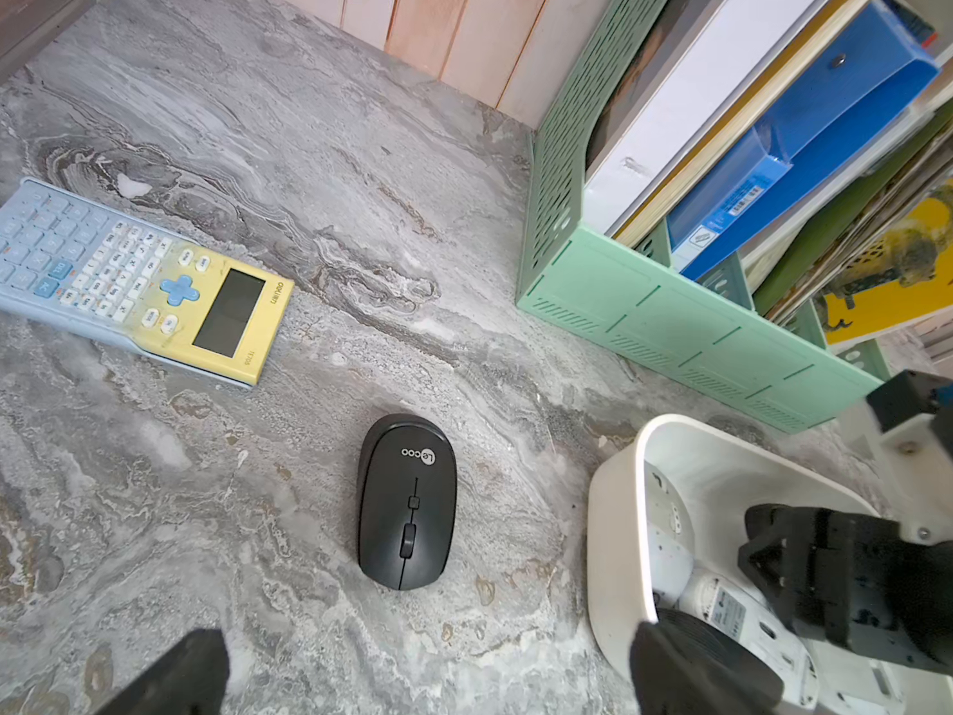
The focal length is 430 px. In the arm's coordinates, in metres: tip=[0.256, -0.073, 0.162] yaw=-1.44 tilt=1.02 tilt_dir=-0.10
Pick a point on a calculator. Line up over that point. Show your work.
Calculator: at (64, 261)
Going straight down, the gripper lands at: (325, 646)
Offset right in the image ≈ -0.167 m
Offset up in the image ≈ 0.175 m
Image right, in the arm's axes = (cos(yaw), sin(yaw)) = (cos(-1.44), sin(-1.44)) = (0.130, -0.991)
Image up, in the arm's axes = (-sin(yaw), cos(yaw)) = (0.991, 0.130)
Move = offset right · image right + offset up · image up = -0.167 · (0.130, -0.991) + 0.175 · (0.991, 0.130) = (0.152, 0.188) m
Target = tip + move = (0.256, -0.073) + (0.152, 0.188) = (0.408, 0.115) m
Length of the move = √(0.152² + 0.188²) = 0.242 m
Lined up to begin with (within 0.02 m)? 0.242 ≥ 0.02, so no
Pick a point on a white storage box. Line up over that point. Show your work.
White storage box: at (724, 475)
Going straight down, the gripper lands at: (325, 646)
Offset right in the image ≈ 0.281 m
Offset up in the image ≈ 0.107 m
Image right, in the arm's axes = (cos(yaw), sin(yaw)) = (cos(-1.44), sin(-1.44)) = (0.130, -0.991)
Image up, in the arm's axes = (-sin(yaw), cos(yaw)) = (0.991, 0.130)
Move = offset right · image right + offset up · image up = 0.281 · (0.130, -0.991) + 0.107 · (0.991, 0.130) = (0.143, -0.265) m
Target = tip + move = (0.256, -0.073) + (0.143, -0.265) = (0.399, -0.338) m
Length of the move = √(0.143² + (-0.265)²) = 0.301 m
Lined up to begin with (within 0.02 m)? 0.301 ≥ 0.02, so no
